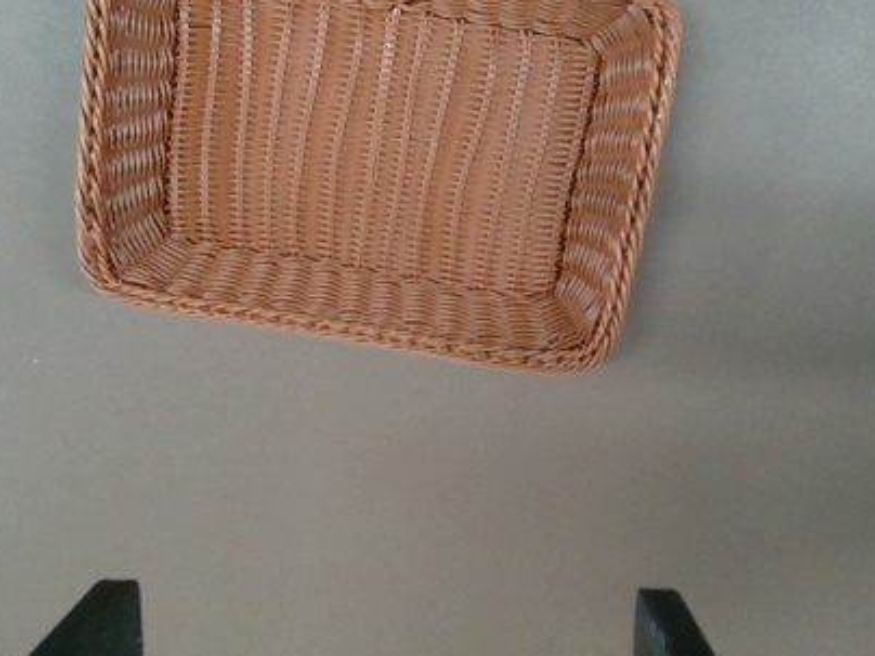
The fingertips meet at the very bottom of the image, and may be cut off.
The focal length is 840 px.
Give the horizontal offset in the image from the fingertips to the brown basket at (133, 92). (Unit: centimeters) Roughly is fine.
18 cm to the left, roughly.

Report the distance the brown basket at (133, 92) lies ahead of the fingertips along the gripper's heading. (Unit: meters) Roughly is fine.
Roughly 0.37 m.

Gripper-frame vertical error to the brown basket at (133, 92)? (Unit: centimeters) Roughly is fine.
Move 17 cm up.

